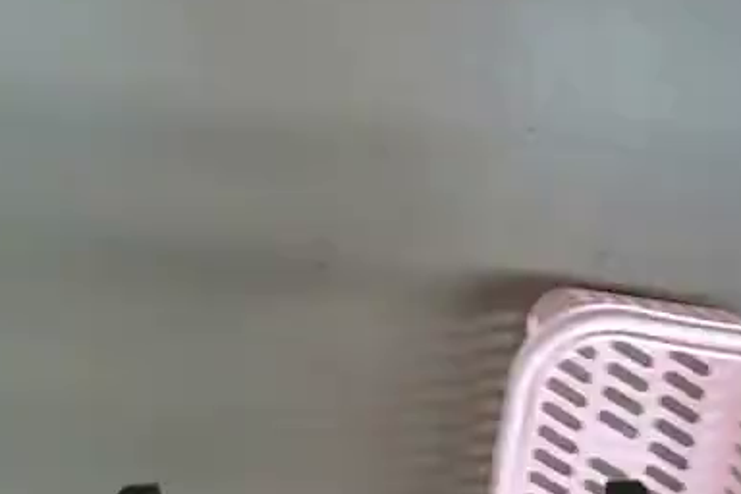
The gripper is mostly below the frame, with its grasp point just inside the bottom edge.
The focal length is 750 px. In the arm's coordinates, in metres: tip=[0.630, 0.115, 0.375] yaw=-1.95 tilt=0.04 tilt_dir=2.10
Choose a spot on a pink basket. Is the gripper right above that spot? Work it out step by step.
Pink basket: pixel (701, 332)
Where the gripper would land: (436, 223)
Gap right in the image ≈ 0.136 m
Gap up in the image ≈ -0.033 m
Image right, in the arm's axes = (cos(yaw), sin(yaw)) = (cos(-1.95), sin(-1.95)) = (-0.370, -0.929)
Image up, in the arm's axes = (-sin(yaw), cos(yaw)) = (0.929, -0.370)
Move = gap right × image right + gap up × image up = 0.136 × (-0.370, -0.929) + (-0.033) × (0.929, -0.370) = (-0.081, -0.114) m
Goal = tip + move = (0.630, 0.115) + (-0.081, -0.114) = (0.549, 0.001) m
Length of the move = √((-0.081)² + (-0.114)²) = 0.140 m
Lined up (within 0.02 m)? 0.140 ≥ 0.02, so no
